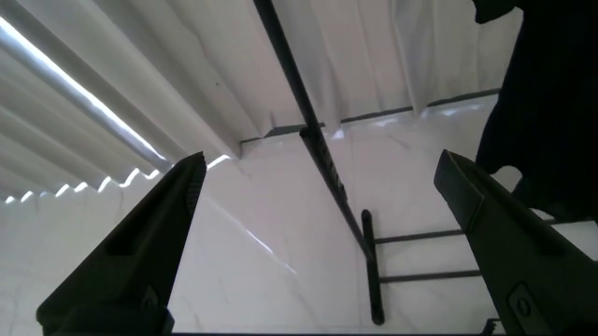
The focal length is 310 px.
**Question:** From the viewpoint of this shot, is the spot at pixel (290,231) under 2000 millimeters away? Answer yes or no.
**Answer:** yes

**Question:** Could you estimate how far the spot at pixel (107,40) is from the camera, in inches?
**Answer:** 41.8 inches

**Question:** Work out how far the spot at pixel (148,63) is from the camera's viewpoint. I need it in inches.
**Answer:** 43.7 inches

